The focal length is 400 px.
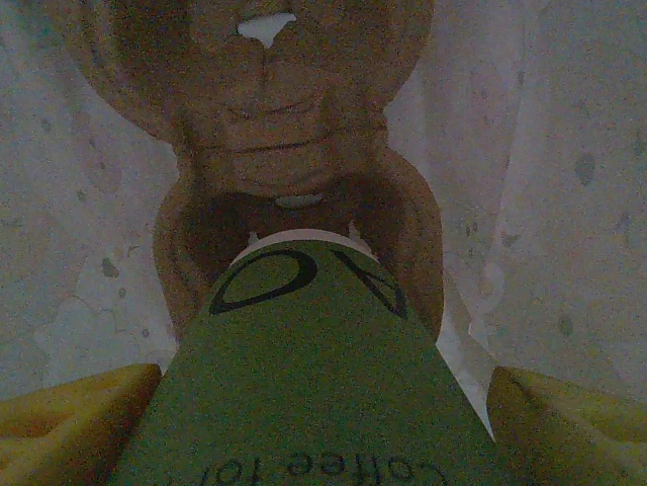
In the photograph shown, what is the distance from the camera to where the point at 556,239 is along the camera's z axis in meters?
0.197

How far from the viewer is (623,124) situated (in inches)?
6.70

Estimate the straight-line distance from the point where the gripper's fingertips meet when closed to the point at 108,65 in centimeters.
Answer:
9.8

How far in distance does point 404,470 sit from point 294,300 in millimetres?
42

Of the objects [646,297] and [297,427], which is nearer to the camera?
[297,427]

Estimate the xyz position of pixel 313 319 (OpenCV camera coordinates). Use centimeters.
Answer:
(-0.2, 1.6, 8.2)

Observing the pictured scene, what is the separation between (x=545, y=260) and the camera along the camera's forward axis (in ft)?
0.665

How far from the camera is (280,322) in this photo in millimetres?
82

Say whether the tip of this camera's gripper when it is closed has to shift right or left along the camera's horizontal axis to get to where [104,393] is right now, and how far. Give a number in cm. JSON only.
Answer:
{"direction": "left", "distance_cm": 4.3}

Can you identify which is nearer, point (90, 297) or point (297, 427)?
point (297, 427)

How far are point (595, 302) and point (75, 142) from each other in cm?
27.1

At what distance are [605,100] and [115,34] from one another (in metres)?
0.184

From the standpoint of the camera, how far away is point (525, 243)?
19.7 centimetres

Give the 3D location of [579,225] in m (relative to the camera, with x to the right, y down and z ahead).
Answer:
(0.127, -0.009, 0.193)

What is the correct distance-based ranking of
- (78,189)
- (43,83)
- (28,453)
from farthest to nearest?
(78,189) > (43,83) > (28,453)

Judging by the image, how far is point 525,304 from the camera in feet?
0.707

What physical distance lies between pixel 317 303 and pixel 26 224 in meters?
0.172

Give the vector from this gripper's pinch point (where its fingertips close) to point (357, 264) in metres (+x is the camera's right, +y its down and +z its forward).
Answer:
(0.008, -0.028, 0.011)

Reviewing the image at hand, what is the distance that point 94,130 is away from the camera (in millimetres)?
167

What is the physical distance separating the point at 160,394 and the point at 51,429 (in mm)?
20

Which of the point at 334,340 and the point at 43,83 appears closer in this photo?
the point at 334,340

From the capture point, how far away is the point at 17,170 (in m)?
0.174

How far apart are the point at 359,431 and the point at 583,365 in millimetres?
239

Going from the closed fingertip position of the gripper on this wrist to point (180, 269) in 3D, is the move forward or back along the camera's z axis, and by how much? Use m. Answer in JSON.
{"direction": "forward", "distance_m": 0.044}

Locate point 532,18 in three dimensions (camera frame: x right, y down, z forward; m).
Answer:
(0.081, -0.086, 0.151)

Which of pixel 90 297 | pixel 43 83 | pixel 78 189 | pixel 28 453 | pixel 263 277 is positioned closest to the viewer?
pixel 28 453

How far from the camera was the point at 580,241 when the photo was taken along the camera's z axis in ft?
0.648
